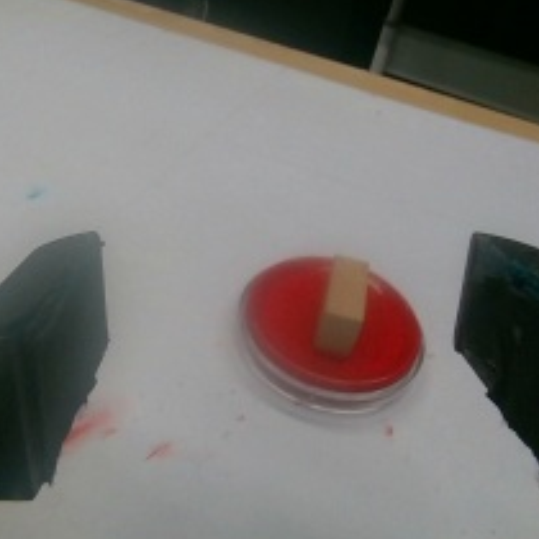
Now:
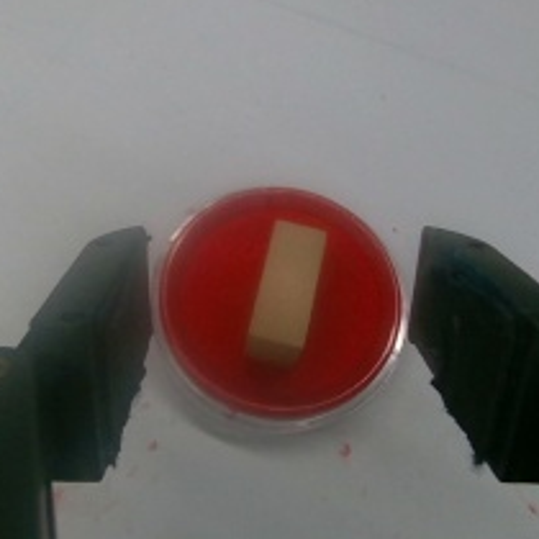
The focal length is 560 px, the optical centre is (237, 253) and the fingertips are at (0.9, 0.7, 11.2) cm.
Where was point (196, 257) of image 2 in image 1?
[272, 286]
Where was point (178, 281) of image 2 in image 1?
[258, 298]
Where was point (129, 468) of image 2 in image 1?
[222, 432]
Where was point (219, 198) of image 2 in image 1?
[285, 258]
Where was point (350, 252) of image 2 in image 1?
[383, 298]
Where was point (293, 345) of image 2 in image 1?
[351, 334]
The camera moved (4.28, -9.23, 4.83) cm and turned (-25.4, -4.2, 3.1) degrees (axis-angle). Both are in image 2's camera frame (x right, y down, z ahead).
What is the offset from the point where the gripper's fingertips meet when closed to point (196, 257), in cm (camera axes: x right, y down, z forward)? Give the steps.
In image 1: (272, 286)
Lens distortion: small
Corrected for the turn = (272, 286) rotated by (25.4, 4.2, -3.1) degrees = (313, 22)
Disparity in y = 22 - 257 = -235 px
Pixels from centre = 22 - 253 = -231 px
Depth = (focal length * move down - pixels from centre * move ahead) / disparity = (560 * (-9.23) - (-231) * 4.83) / (-235) = (-5168.8 - (-1115.73)) / (-235) = -4053.07 / (-235) = 17.2 cm
Right of the camera = (x - centre x) * depth / focal length = (196 - 237) * 17.2 / 560 = -1.3 cm
Down from the camera = (y - centre y) * depth / focal length = (257 - 253) * 17.2 / 560 = 0.1 cm
From the fingertips = (right, down, depth) - fingertips = (-1.3, 0.1, 17.2) - (0.9, 0.7, 11.2) = (-2.2, -0.6, 6.0) cm
Between the fingers? no
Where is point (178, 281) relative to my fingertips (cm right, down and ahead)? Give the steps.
In image 1: (258, 298)
Lens distortion: small
Corrected for the turn = (258, 298) rotated by (25.4, 4.2, -3.1) degrees = (298, 37)
Disparity in y = 37 - 281 = -244 px
Pixels from centre = 37 - 253 = -216 px
Depth = (focal length * move down - pixels from centre * move ahead) / disparity = (560 * (-9.23) - (-216) * 4.83) / (-244) = (-5168.8 - (-1043.28)) / (-244) = -4125.52 / (-244) = 16.9 cm
Right of the camera = (x - centre x) * depth / focal length = (178 - 237) * 16.9 / 560 = -1.8 cm
Down from the camera = (y - centre y) * depth / focal length = (281 - 253) * 16.9 / 560 = 0.8 cm
From the fingertips = (right, down, depth) - fingertips = (-1.8, 0.8, 16.9) - (0.9, 0.7, 11.2) = (-2.7, 0.1, 5.7) cm
Between the fingers? no
